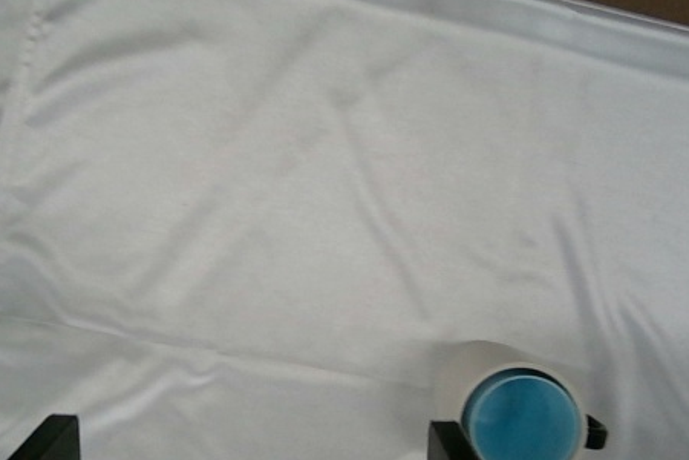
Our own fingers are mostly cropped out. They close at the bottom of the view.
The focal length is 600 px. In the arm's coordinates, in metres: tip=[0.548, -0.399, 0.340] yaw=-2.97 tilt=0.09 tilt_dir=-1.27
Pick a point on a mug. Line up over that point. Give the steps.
Mug: at (518, 408)
Spot straight below the gripper: (286, 296)
Error right in the picture: about 0.165 m
Error up in the picture: about -0.072 m
Picture right, in the arm's axes = (cos(yaw), sin(yaw)) = (cos(-2.97), sin(-2.97)) = (-0.985, -0.171)
Picture up, in the arm's axes = (-sin(yaw), cos(yaw)) = (0.171, -0.985)
Move = error right * picture right + error up * picture up = 0.165 * (-0.985, -0.171) + (-0.072) * (0.171, -0.985) = (-0.175, 0.043) m
Goal = tip + move = (0.548, -0.399) + (-0.175, 0.043) = (0.373, -0.356) m
Distance to move = sqrt((-0.175)^2 + 0.043^2) = 0.180 m
Lined up to begin with (within 0.02 m)? 0.180 >= 0.02, so no
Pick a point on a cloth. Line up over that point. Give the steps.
Cloth: at (262, 166)
Spot straight below the gripper: (286, 296)
Error right in the picture: about -0.018 m
Error up in the picture: about 0.110 m
Picture right, in the arm's axes = (cos(yaw), sin(yaw)) = (cos(-2.97), sin(-2.97)) = (-0.985, -0.171)
Picture up, in the arm's axes = (-sin(yaw), cos(yaw)) = (0.171, -0.985)
Move = error right * picture right + error up * picture up = -0.018 * (-0.985, -0.171) + 0.110 * (0.171, -0.985) = (0.037, -0.105) m
Goal = tip + move = (0.548, -0.399) + (0.037, -0.105) = (0.585, -0.504) m
Distance to move = sqrt(0.037^2 + (-0.105)^2) = 0.111 m
Lined up to begin with (within 0.02 m)? 0.111 >= 0.02, so no
